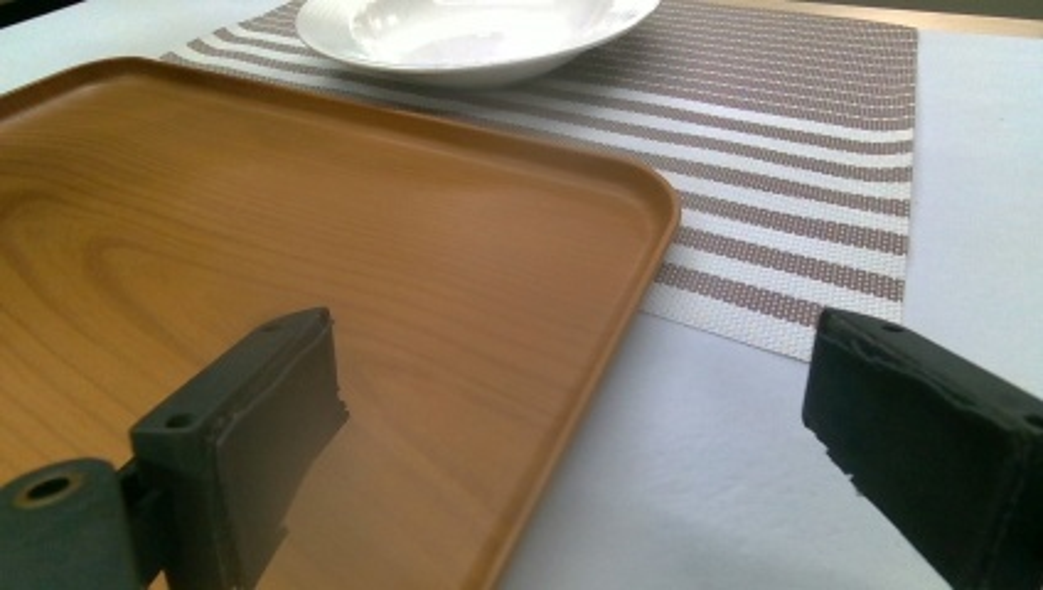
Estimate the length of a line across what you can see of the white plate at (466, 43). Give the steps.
Actual size ≈ 14.6 cm
Edge pixels: (308, 44), (596, 44)
Size in pixels = 596 − 308 = 288 px
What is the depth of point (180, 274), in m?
0.198
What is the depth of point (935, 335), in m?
0.164
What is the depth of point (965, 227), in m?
0.197
